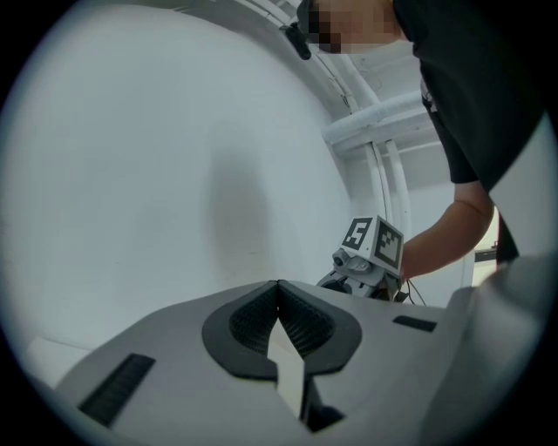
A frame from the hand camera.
what's the real distance point <323, 239> to point <357, 189>
Reply in plain English.

About 86.4 cm.

How far would I have to move to get from point <307, 314> to point <290, 126> in a straight line? Reply in plain English.

approx 89.2 cm

How far does point <297, 297> sit from point <278, 219>? Reply in plain English.

roughly 48.4 cm

Between point <307, 314> and point <323, 239>, what's closest to the camera? Reply in plain English.

Point <307, 314>, it seems.

How far back from the lens is point <278, 219>? Reply in plain English.

Point <278, 219> sits about 55.9 cm away.

Which is closer: point <297, 297>, point <390, 156>? Reply in plain English.

Point <297, 297> is the nearer one.

Which is closer to where the photo was taken from, point <357, 189> or point <290, 126>? Reply in plain English.

Point <290, 126> is nearer the lens.

